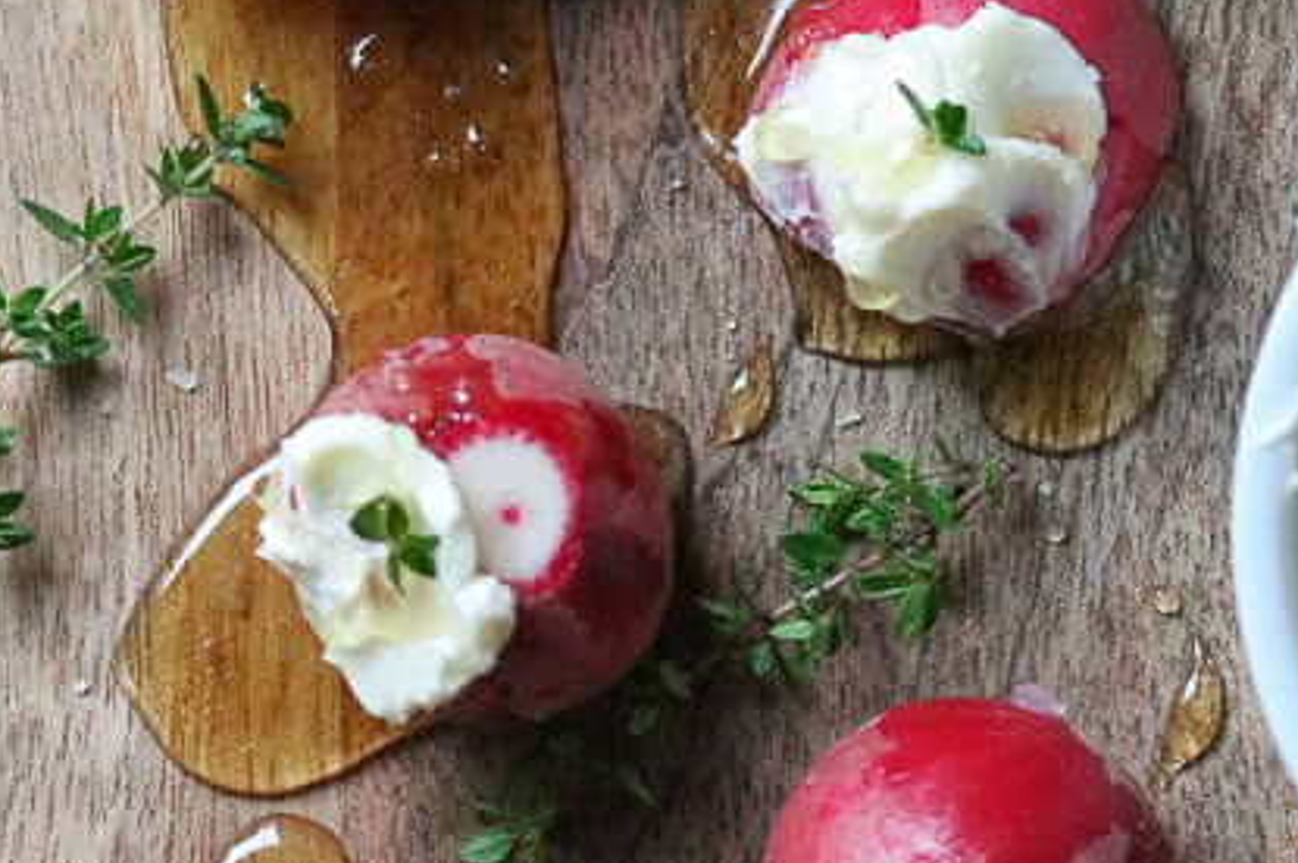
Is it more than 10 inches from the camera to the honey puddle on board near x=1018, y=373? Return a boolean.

true

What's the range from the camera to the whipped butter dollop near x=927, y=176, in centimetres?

roughly 36 centimetres

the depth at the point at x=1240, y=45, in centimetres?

roughly 38 centimetres

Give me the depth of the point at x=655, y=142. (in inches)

roughly 15 inches

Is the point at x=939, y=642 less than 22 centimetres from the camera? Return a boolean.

false

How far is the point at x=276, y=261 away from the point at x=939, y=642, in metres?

roughly 0.07 metres

